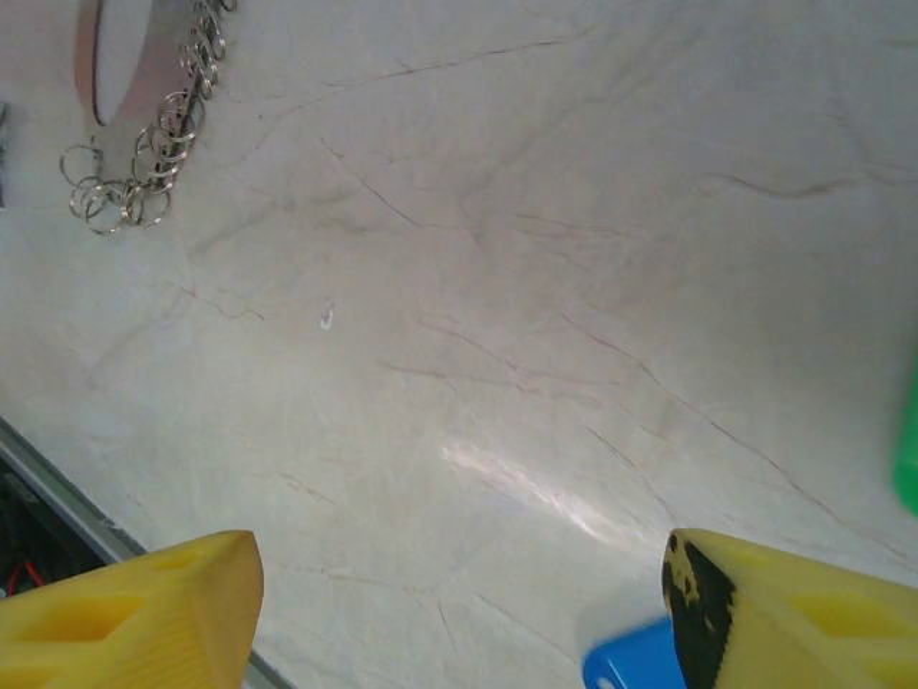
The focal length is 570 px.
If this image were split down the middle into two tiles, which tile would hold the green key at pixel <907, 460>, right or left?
Right
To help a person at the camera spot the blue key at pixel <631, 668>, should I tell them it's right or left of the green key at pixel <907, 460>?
Left
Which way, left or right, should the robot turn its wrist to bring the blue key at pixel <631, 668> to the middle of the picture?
Right
